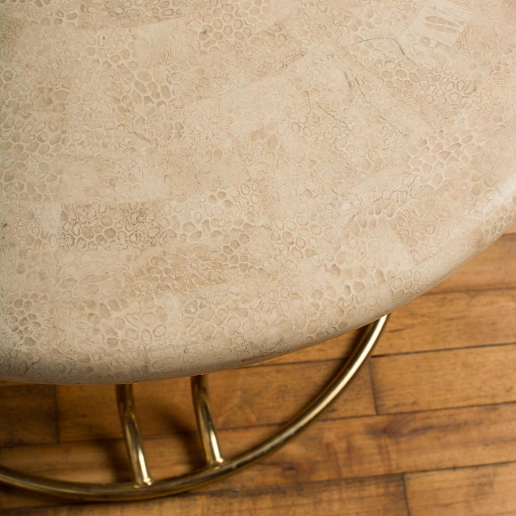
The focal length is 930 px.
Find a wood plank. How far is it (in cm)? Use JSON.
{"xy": [224, 394], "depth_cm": 109.6}
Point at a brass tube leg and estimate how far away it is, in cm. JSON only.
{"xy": [132, 434], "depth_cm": 100.0}
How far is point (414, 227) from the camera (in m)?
0.650
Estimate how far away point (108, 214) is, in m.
0.643
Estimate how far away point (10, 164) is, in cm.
64.8
